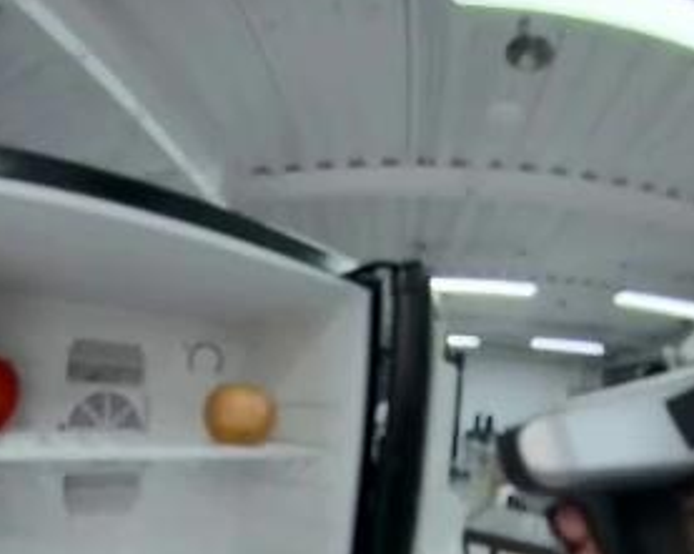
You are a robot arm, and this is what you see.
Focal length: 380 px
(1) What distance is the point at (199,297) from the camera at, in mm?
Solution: 361
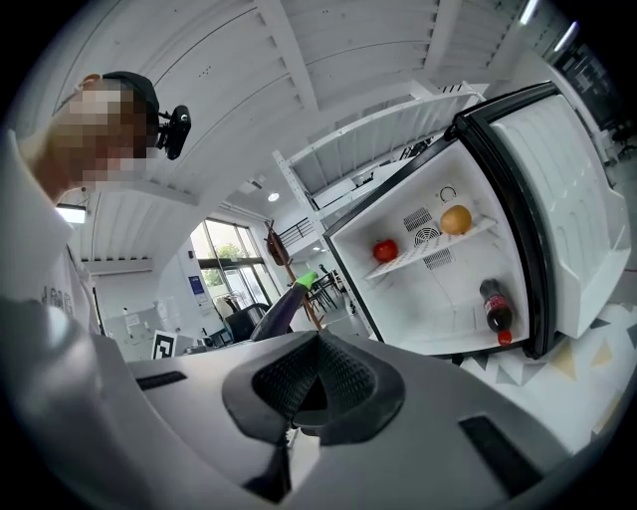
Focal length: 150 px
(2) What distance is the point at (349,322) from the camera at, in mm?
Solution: 2147
